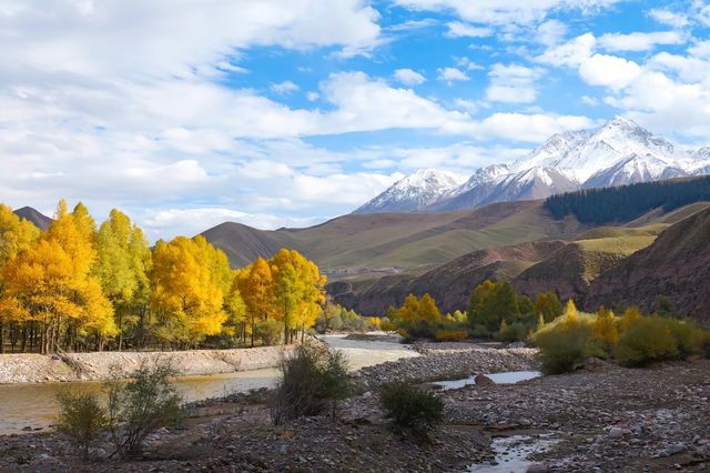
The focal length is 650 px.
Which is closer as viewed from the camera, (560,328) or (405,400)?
(405,400)

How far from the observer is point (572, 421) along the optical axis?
24578 millimetres

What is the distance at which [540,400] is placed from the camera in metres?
28.1

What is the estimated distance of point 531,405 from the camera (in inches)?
1064

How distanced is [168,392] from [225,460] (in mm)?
3026

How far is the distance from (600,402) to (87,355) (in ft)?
105

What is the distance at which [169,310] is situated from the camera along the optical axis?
51781mm

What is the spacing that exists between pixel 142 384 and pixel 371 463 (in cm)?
610

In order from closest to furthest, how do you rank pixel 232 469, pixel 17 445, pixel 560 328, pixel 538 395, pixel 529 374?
pixel 232 469
pixel 17 445
pixel 538 395
pixel 529 374
pixel 560 328

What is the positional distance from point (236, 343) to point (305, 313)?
25.3 ft

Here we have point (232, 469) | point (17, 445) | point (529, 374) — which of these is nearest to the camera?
point (232, 469)

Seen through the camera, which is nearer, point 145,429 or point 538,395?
point 145,429

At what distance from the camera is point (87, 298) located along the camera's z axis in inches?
1732

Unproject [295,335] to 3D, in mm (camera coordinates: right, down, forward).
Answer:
(-6797, 11371, 74750)

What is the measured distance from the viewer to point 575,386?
32.7 meters

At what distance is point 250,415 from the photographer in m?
24.0

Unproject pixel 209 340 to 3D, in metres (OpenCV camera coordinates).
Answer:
(-14.99, 10.66, 67.06)

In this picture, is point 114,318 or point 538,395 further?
point 114,318

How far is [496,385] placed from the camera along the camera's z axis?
115 ft

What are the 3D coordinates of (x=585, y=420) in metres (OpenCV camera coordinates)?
(8.67, 6.91, 24.58)

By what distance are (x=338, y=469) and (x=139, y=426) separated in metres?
4.95

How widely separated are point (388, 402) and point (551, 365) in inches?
1000

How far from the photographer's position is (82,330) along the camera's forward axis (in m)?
46.0
